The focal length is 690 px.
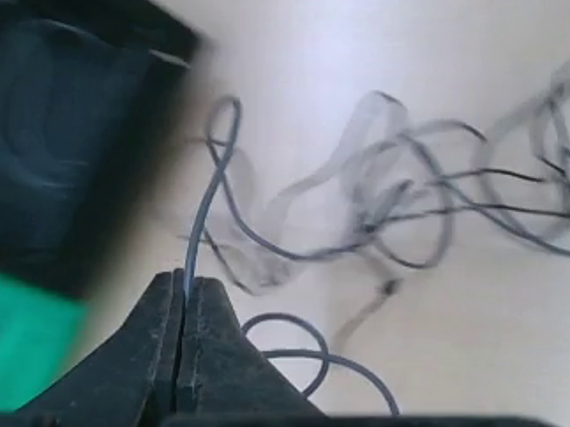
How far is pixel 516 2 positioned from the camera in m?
0.295

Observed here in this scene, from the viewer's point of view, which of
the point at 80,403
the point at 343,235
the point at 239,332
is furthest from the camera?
the point at 343,235

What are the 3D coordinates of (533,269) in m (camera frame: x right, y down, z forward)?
(0.096, 0.022, 0.277)

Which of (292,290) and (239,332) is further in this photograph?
(292,290)

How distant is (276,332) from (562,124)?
0.142 meters

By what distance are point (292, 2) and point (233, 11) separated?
27 millimetres

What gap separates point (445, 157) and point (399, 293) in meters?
0.059

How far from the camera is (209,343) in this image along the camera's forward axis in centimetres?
10.1

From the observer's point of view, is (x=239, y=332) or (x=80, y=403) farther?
(x=239, y=332)

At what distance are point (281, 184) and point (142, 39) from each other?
0.278 feet

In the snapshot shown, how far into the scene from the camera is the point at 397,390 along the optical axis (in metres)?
0.279

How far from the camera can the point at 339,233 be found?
0.961 ft

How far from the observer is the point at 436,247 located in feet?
0.935

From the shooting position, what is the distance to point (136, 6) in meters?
0.266

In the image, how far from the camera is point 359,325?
286 mm

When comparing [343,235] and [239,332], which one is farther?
[343,235]

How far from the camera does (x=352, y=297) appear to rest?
11.33 inches

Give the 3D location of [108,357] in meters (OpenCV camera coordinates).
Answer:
(-0.025, 0.020, 0.095)

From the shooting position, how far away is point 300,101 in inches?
12.01

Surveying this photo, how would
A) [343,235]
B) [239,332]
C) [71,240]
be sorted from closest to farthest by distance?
[239,332] < [71,240] < [343,235]

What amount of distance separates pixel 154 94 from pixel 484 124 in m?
0.135

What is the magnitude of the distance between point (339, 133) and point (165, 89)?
0.077 meters

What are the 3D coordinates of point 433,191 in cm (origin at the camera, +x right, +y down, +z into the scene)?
(6.0, -0.9, 28.9)
